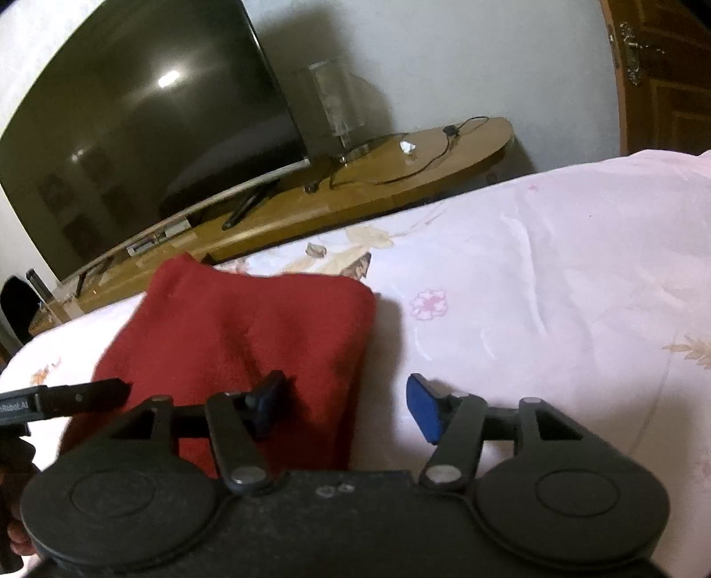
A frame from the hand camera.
How much distance separates the camera from pixel 205,227? [metres] A rough figure will do. Answer: 0.79 m
Would pixel 413,287 be more than 0.1 m from the camera in this shot? Answer: yes
Pixel 383,361 and pixel 432,220: which of them is farther from the lens? Answer: pixel 432,220
i need the depth for pixel 370,104
[metres] A rough figure will do. Answer: 0.81 m
